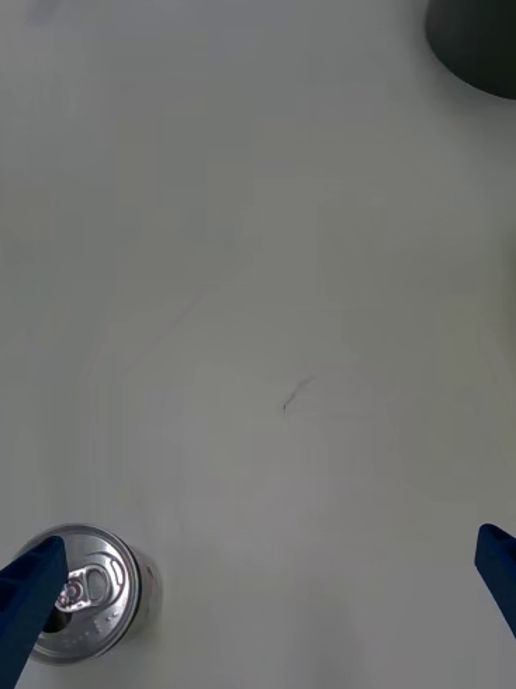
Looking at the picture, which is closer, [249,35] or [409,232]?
[409,232]

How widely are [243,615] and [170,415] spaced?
0.125m

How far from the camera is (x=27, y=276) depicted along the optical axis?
0.372 metres

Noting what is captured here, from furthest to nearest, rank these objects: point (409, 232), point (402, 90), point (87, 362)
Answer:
point (402, 90) → point (409, 232) → point (87, 362)

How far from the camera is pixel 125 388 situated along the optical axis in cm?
34.7

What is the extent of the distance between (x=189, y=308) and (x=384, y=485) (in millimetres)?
171

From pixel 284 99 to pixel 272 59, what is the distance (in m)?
0.045

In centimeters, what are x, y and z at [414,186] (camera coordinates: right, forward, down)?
(12.1, 43.6, -12.2)

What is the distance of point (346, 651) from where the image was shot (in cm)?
29.2

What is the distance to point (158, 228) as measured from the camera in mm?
400

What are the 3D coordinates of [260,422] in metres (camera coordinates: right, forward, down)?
(0.002, 0.345, 0.049)

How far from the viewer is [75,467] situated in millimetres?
322

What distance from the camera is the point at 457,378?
0.368 metres

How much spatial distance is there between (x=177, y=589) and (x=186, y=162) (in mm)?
302

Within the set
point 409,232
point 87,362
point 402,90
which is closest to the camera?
point 87,362

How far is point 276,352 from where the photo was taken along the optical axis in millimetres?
367

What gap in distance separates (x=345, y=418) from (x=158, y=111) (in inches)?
11.06

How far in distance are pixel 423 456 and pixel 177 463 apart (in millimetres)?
154

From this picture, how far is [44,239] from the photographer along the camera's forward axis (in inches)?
15.17

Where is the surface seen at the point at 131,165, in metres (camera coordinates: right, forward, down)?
(-0.094, 0.422, -0.132)

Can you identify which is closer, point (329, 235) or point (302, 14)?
point (329, 235)

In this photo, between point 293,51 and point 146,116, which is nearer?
point 146,116

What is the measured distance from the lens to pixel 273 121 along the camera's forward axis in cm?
45.2
